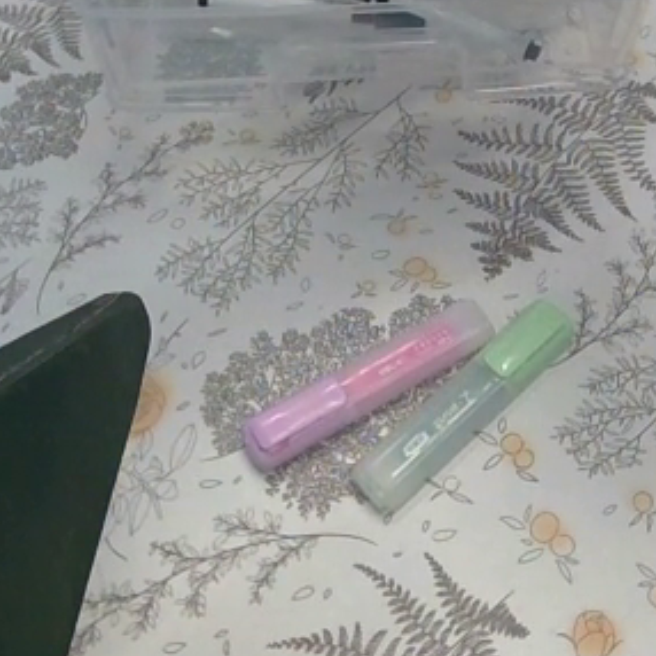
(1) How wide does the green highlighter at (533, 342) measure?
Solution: 2.3 cm
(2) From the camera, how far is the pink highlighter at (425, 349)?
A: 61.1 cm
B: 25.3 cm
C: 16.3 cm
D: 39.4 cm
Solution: D
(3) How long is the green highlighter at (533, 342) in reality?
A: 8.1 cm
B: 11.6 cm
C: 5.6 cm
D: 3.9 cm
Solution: B
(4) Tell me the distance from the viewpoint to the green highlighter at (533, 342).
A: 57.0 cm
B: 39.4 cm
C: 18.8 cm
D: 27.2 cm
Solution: B
